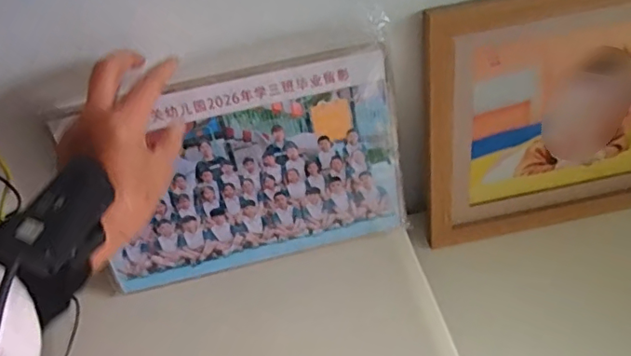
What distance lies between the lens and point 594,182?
0.614 metres

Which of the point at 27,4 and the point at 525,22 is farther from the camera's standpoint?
the point at 525,22

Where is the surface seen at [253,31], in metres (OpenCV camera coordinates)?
(-0.052, -0.124, 0.455)

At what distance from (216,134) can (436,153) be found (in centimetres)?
22.2

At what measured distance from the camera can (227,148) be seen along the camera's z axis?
0.497 metres

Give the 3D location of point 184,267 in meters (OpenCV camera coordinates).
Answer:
(-0.133, 0.091, 0.549)

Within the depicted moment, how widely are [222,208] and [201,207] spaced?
20 mm

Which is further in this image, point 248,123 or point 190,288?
point 190,288

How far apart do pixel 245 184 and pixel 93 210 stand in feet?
0.678

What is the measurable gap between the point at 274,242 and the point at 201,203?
87mm

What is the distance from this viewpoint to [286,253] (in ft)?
1.841

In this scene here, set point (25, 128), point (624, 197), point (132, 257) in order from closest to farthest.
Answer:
point (25, 128) → point (132, 257) → point (624, 197)

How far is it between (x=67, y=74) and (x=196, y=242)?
0.651ft

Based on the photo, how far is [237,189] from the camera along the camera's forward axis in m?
0.519

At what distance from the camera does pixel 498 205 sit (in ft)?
2.013

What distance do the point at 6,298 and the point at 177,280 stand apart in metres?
0.287

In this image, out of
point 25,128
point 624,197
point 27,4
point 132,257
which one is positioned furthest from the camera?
point 624,197

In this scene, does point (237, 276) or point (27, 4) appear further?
point (237, 276)

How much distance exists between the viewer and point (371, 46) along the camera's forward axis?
0.473m

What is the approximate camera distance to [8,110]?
0.435 meters

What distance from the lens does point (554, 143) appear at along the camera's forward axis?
1.899 feet

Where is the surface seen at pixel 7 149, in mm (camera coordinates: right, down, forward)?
(-261, -24, 457)

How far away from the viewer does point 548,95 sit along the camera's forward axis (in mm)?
549
